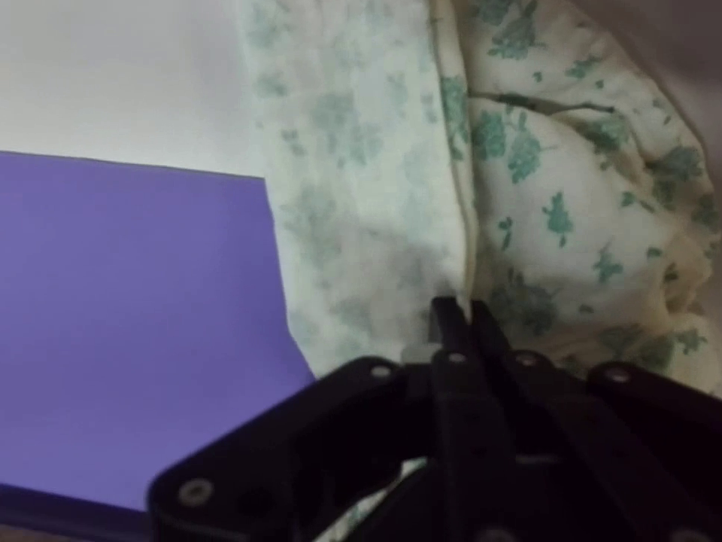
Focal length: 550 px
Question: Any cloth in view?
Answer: Yes.

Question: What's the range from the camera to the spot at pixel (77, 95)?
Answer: Maybe 0.191 m.

